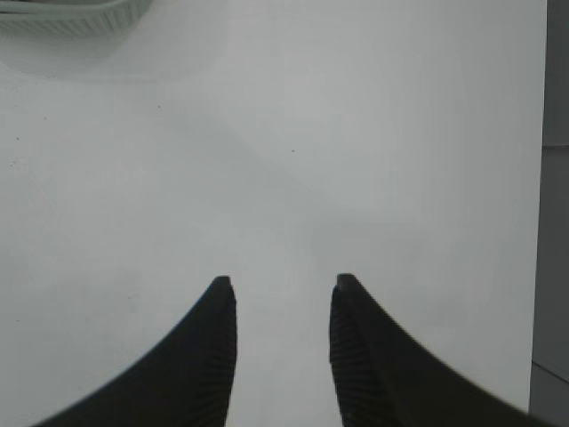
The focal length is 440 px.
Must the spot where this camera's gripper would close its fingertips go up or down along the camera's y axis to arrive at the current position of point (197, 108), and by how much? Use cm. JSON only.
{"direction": "up", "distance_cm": 8.8}

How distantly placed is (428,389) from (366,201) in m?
0.28

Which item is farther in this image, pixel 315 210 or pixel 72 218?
pixel 315 210

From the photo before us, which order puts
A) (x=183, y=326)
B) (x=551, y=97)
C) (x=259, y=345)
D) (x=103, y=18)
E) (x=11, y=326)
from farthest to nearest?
(x=551, y=97)
(x=259, y=345)
(x=11, y=326)
(x=103, y=18)
(x=183, y=326)

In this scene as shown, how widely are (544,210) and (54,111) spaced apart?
2.050ft

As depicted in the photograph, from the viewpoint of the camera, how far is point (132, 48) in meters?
0.29

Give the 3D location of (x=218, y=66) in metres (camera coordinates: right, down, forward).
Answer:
(-0.048, -0.092, 0.309)

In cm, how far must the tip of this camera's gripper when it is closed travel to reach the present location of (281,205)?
21.0

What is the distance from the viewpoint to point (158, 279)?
0.31 m

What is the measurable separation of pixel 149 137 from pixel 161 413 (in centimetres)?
26.2

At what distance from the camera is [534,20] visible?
1.222 ft

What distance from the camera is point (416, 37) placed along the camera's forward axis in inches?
13.63

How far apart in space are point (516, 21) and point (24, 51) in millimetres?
374

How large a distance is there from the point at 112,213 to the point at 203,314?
0.754 ft

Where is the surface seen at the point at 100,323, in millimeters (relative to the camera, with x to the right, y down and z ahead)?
(-129, 88, 304)

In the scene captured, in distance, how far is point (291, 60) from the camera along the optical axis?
0.32 metres

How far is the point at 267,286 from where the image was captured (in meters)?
0.33

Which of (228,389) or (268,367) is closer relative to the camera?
(228,389)

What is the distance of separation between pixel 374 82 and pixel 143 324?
9.81 inches

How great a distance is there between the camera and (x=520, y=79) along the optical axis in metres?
0.37

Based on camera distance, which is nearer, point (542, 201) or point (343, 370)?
point (343, 370)

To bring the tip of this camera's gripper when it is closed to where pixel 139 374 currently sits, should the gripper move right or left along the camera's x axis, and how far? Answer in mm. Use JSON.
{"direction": "left", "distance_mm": 23}

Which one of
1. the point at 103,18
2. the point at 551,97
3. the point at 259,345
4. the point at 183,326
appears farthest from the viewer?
the point at 551,97

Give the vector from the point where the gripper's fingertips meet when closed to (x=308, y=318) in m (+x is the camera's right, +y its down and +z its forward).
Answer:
(0.019, 0.071, 0.223)

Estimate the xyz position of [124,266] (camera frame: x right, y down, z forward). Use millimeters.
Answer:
(-112, 48, 305)

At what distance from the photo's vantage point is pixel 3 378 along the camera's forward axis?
0.956ft

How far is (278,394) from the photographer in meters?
0.34
